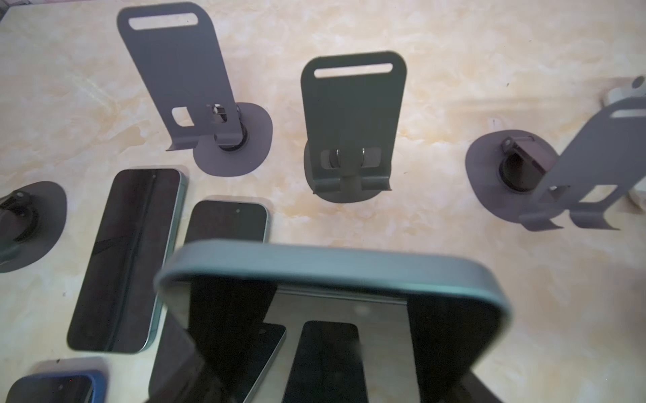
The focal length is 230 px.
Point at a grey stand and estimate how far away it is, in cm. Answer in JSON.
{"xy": [351, 105], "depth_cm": 12.8}
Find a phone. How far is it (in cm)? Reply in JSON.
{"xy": [115, 318], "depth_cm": 18.1}
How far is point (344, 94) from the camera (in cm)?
12.4
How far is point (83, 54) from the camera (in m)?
0.291
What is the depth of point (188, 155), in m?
0.232
